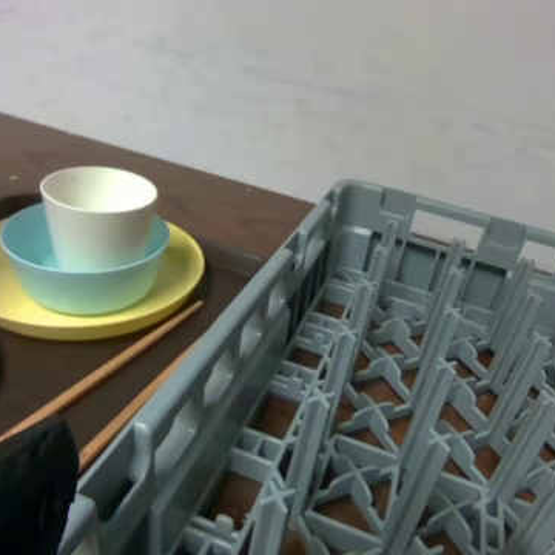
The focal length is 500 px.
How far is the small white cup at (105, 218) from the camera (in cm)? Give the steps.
Actual span ≈ 6.9 cm
Edge pixels: (47, 218), (153, 218)
Span in the image = 153 - 47 = 106 px
Depth = focal length × actual span / span in the image = 500 × 6.9 / 106 = 32.5 cm
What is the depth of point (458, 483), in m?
0.281
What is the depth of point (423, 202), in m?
0.433
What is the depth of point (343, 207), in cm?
43.6
